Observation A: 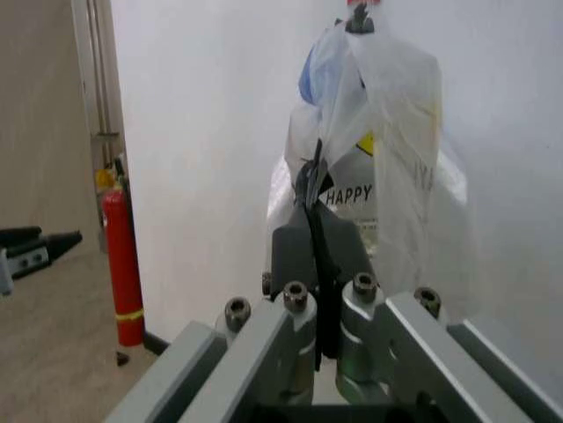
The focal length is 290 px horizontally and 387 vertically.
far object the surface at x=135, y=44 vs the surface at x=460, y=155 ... the surface at x=135, y=44
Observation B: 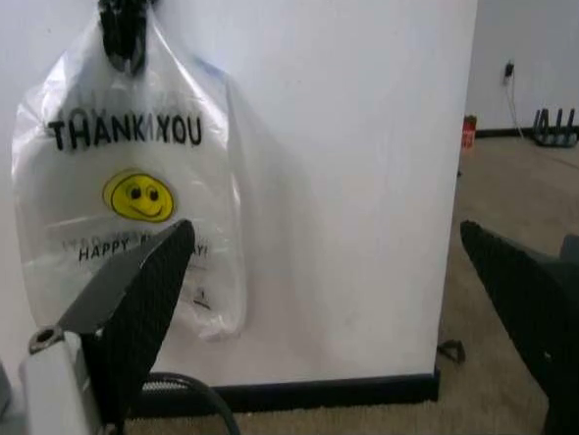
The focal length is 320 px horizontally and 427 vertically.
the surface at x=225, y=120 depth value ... 0.425 m
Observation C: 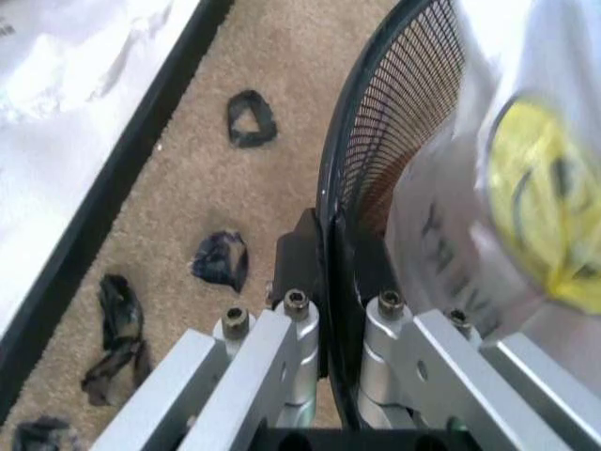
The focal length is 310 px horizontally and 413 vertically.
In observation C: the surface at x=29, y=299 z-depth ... 0.276 m
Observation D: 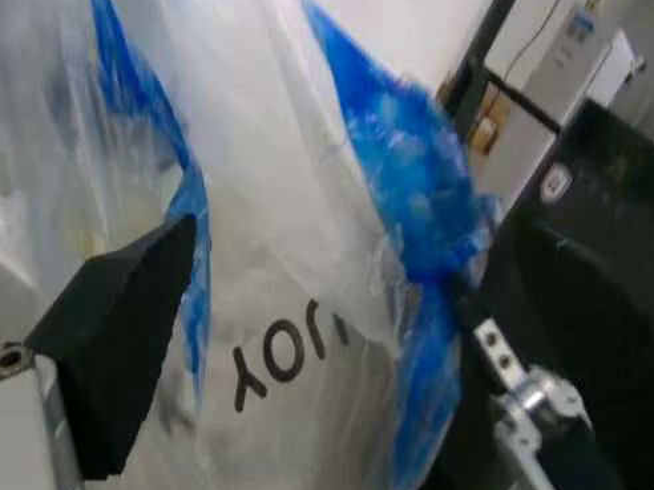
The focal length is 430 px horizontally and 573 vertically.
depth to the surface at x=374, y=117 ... 0.217 m
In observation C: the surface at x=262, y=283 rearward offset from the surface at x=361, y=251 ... 0.242 m
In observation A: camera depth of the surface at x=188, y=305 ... 0.829 m
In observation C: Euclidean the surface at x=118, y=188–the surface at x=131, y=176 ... 0.018 m
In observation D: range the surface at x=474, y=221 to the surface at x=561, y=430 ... 0.084 m
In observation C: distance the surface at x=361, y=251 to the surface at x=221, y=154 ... 0.298 m
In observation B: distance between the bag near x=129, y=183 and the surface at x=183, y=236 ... 0.446 m
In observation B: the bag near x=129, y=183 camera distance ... 0.501 m
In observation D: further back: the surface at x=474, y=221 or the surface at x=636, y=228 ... the surface at x=636, y=228
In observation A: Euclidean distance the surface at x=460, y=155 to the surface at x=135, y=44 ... 0.855 m
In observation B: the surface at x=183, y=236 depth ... 0.113 m
